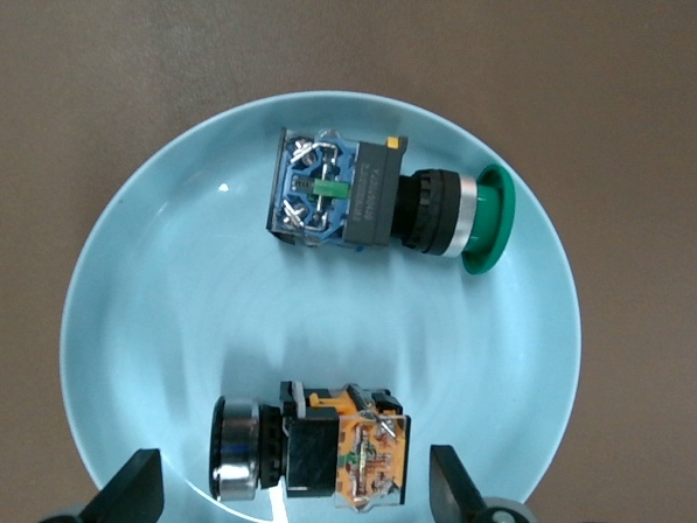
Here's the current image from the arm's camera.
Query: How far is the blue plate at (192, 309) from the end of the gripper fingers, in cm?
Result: Distance is 6.7 centimetres.
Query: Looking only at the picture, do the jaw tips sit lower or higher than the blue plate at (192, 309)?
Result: The jaw tips are lower in the picture.
